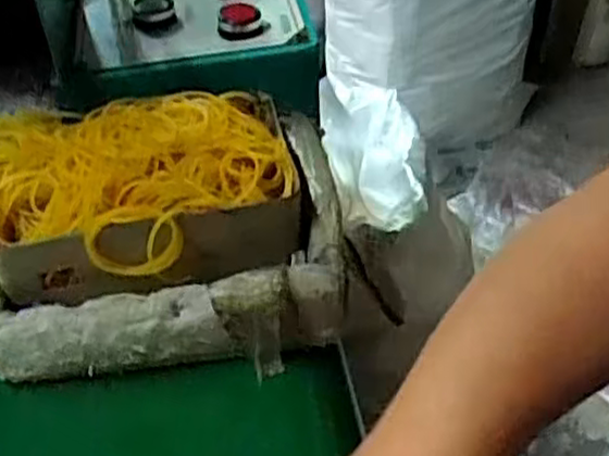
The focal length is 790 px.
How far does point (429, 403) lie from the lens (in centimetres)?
31.5

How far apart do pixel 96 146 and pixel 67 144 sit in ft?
0.06

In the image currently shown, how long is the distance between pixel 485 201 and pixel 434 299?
27.68 inches

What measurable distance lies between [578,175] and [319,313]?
1.45 m

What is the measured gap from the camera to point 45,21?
17.89 inches

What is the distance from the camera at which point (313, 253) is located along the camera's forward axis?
1.385 feet

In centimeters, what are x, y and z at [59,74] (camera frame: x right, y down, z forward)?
(-14.9, -9.3, 47.3)

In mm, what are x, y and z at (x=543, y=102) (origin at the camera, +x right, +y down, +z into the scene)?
(528, -278, 1780)

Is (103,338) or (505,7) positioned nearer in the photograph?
(103,338)

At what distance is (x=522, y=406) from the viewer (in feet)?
1.05

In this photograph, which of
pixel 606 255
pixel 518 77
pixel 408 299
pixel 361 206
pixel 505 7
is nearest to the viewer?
pixel 606 255

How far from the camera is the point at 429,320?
0.82 metres

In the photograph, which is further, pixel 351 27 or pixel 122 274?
pixel 351 27

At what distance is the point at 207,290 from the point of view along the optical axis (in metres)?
0.40

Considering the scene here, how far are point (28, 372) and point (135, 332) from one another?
65 mm

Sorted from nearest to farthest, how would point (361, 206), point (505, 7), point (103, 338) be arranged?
point (103, 338) → point (361, 206) → point (505, 7)

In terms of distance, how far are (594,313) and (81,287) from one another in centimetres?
24.9

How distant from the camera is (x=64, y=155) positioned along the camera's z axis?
16.45 inches

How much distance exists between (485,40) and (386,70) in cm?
19.8

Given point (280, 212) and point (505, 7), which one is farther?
point (505, 7)

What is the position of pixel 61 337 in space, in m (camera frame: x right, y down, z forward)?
(-0.123, 0.056, 0.396)

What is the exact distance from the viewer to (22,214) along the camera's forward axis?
16.15 inches

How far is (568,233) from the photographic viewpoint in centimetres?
35.3
